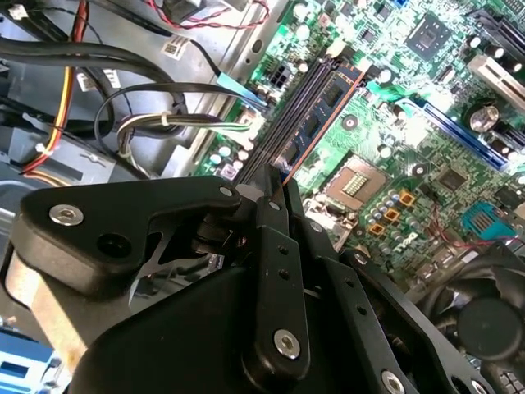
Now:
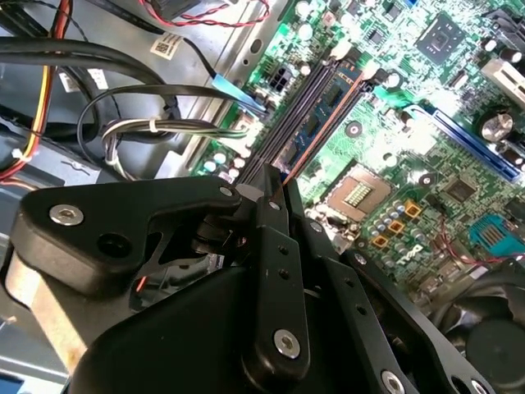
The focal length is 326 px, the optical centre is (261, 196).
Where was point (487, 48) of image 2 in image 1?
[472, 45]
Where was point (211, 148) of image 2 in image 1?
[216, 142]
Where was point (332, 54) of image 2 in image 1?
[328, 52]
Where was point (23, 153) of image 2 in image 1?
[45, 147]
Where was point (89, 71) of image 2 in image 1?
[104, 71]
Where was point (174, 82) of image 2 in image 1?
[182, 80]
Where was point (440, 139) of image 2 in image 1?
[431, 131]
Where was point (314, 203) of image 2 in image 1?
[314, 193]
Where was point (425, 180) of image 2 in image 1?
[418, 170]
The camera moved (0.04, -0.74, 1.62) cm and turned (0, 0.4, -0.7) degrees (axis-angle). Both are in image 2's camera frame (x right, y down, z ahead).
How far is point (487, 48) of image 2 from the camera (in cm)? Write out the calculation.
Match in image 1: (472, 45)
Lens distortion: small
Without the rotation = (472, 45) rotated by (0, -0.4, 0.7) degrees = (471, 48)
Shift in x = 471 - 487 = -16 px
Pixels from centre = 471 - 261 = 210 px
Depth = (focal length * move right - pixels from centre * move ahead) / shift = (326 * 0.04 - 210 * 1.62) / (-16) = (13.04 - 340.2) / (-16) = -327.16 / (-16) = 20.4 cm
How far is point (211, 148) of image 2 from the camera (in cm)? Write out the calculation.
Match in image 1: (216, 142)
Lens distortion: small
Without the rotation = (216, 142) rotated by (0, -0.4, 0.7) degrees = (214, 141)
Shift in y = 141 - 148 = -7 px, too small to triangulate
Depth ~ 23.3 cm
